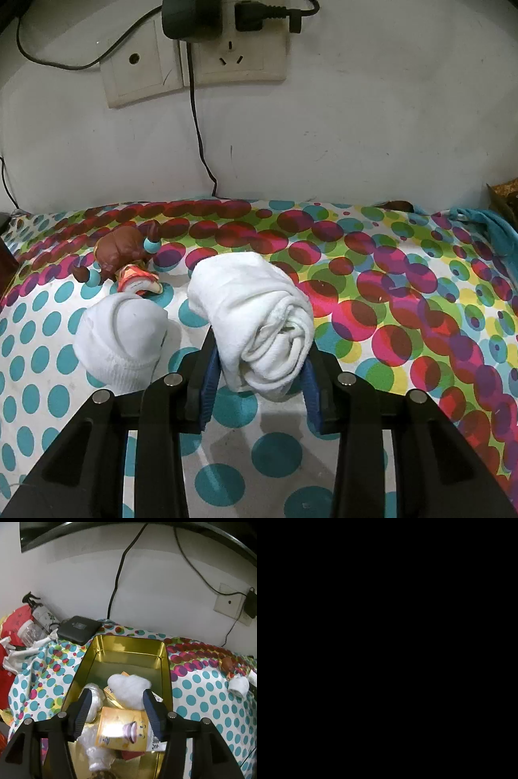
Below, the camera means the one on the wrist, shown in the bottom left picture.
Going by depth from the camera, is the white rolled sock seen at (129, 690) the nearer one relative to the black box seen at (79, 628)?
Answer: yes
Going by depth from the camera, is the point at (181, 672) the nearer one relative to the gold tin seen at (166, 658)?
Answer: no
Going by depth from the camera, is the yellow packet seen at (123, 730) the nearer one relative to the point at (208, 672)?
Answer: yes
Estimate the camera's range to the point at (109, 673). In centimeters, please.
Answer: 24.5 cm
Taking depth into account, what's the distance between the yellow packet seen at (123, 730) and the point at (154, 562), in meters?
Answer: 0.328 m
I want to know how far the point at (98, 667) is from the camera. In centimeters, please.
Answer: 25.3 cm
